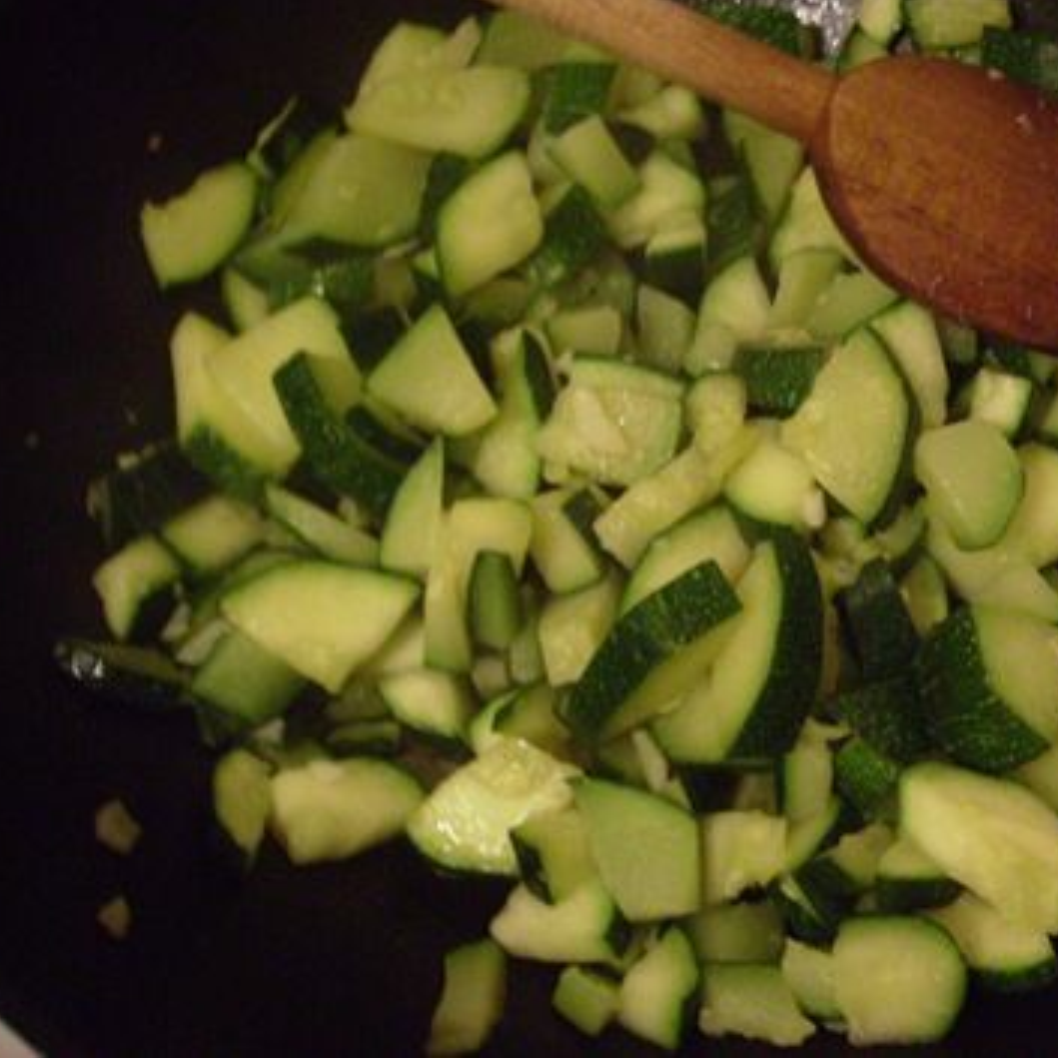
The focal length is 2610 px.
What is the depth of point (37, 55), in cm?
41.7
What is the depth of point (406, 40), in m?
0.45
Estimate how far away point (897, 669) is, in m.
0.41
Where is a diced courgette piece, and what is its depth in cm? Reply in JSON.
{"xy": [756, 666], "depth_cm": 39.0}
